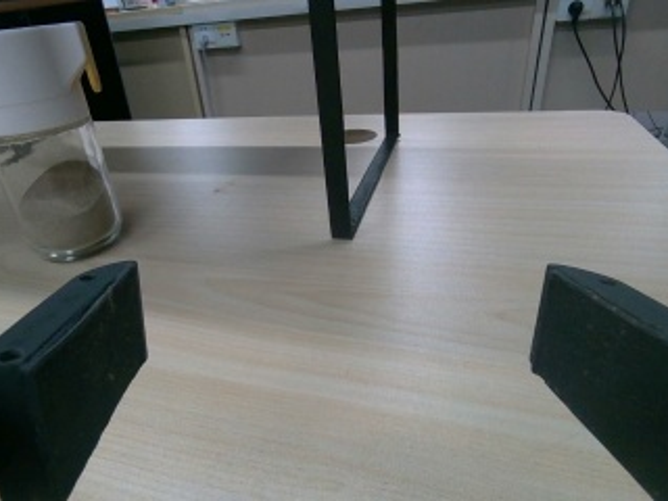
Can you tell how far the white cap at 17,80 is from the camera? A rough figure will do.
10 in

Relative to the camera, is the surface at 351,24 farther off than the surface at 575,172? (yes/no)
Yes

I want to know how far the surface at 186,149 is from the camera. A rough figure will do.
22 in

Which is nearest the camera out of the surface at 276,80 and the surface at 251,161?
The surface at 251,161

